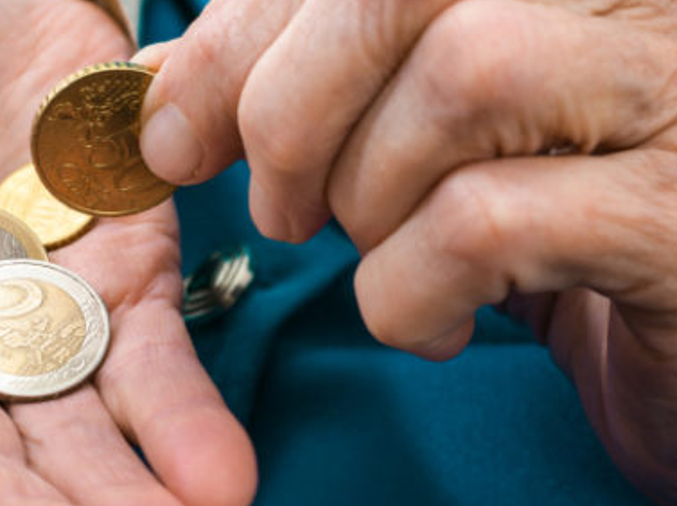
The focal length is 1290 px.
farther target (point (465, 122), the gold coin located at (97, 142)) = gold coin located at (97, 142)
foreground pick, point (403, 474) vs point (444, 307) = point (444, 307)
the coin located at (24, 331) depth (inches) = 7.9
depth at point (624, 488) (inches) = 8.1
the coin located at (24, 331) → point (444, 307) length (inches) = 2.8
